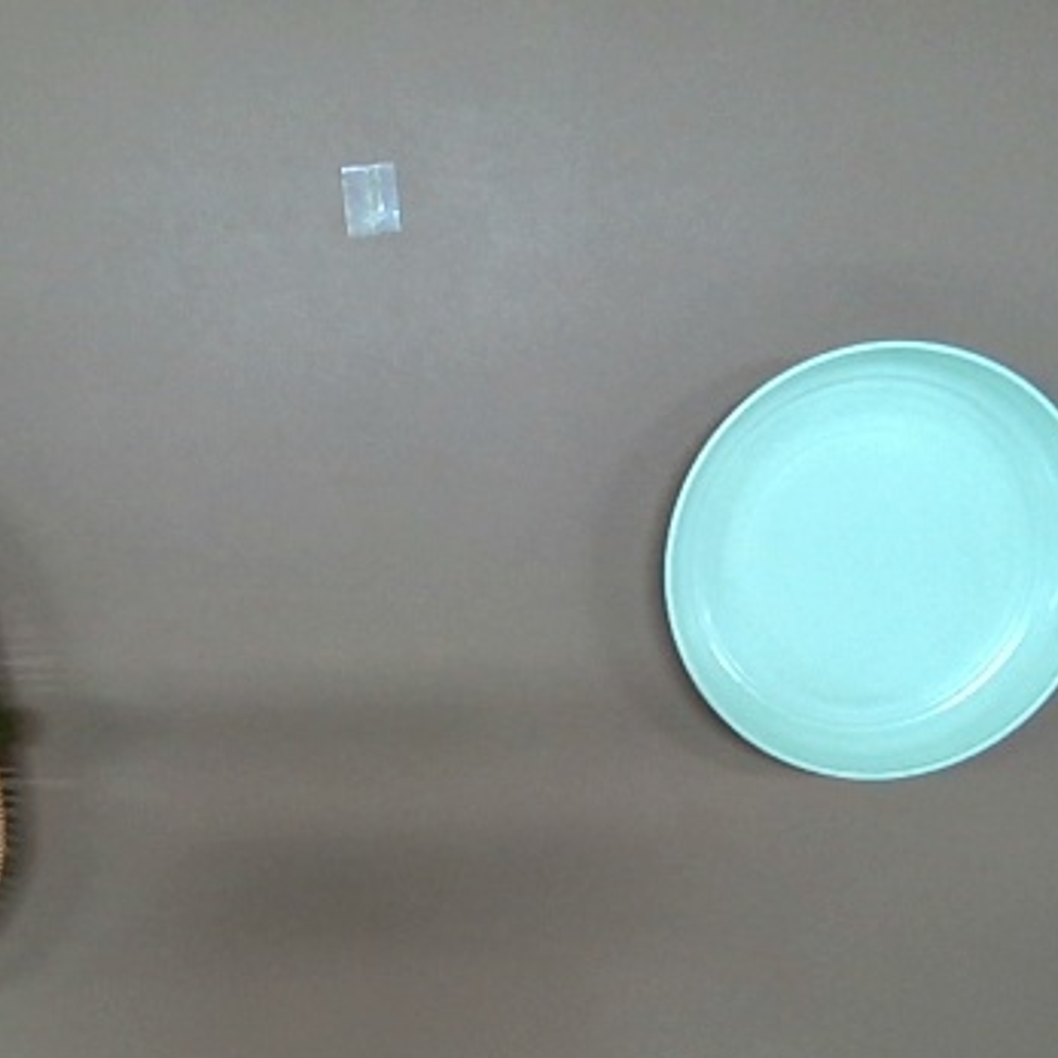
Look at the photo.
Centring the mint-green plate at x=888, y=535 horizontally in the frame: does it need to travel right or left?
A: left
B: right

A: left

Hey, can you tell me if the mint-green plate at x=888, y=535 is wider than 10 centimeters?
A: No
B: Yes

B: Yes

